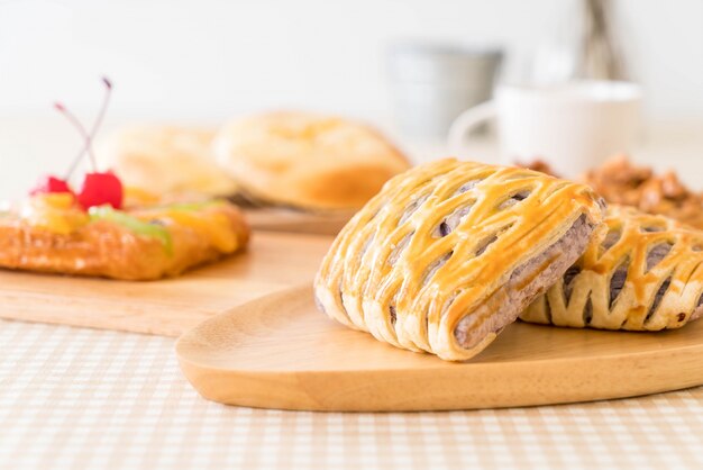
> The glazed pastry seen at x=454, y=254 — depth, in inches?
The glazed pastry seen at x=454, y=254 sits about 24.5 in away.
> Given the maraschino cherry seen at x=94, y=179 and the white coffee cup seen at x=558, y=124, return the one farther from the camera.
The white coffee cup is further away.
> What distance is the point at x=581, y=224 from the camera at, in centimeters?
It's roughly 63.4 cm from the lens.
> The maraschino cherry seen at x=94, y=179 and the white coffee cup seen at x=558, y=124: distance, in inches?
Just about 11.2 in.
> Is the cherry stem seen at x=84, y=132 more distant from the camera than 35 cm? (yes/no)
yes
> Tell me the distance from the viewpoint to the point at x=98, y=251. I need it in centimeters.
The point at x=98, y=251 sits about 73.5 cm away.
